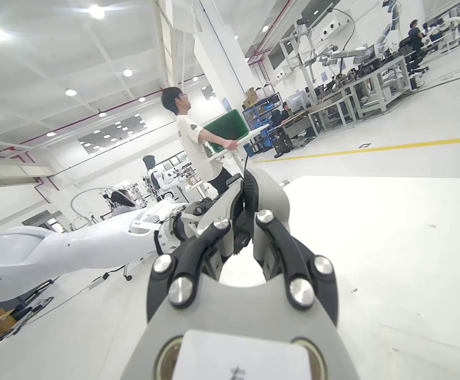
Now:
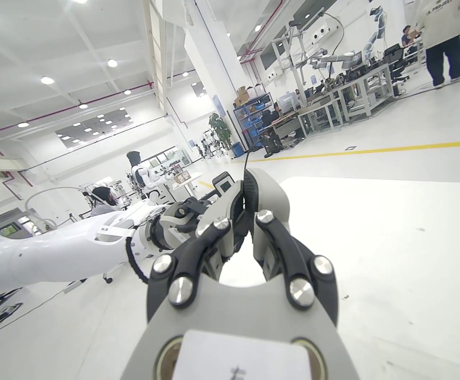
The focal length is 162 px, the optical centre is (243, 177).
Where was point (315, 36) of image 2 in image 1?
[325, 32]
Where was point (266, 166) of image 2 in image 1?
[276, 166]
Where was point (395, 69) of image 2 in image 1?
[412, 61]
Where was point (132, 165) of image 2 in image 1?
[148, 169]
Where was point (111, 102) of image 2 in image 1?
[127, 109]
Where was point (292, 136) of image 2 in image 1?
[303, 136]
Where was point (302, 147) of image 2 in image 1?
[312, 146]
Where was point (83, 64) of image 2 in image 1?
[101, 75]
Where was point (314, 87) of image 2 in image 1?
[324, 85]
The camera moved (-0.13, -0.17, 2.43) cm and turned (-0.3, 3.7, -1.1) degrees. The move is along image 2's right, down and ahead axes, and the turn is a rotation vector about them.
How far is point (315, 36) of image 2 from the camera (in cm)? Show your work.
Same point in image 1: (325, 32)
Lens distortion: small
With the camera's turn undone = (325, 32) rotated by (0.3, -3.7, 1.1) degrees = (315, 36)
Parallax in x = 315 - 315 = 0 px, too small to triangulate
Depth by eye ~ 419.0 cm
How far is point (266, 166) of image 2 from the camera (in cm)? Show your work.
Same point in image 1: (276, 166)
Lens distortion: small
With the camera's turn undone = (276, 166) rotated by (0.3, -3.7, 1.1) degrees = (265, 166)
Parallax in x = 265 - 266 = -1 px, too small to triangulate
Depth by eye ~ 357.8 cm
